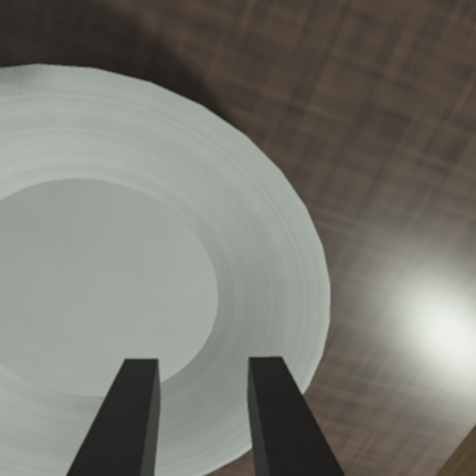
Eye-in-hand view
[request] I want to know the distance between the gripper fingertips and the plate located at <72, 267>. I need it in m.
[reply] Approx. 0.080 m
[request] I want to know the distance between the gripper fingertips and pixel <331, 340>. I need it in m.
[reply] Approx. 0.101 m
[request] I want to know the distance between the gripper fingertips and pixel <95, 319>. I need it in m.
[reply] Approx. 0.084 m
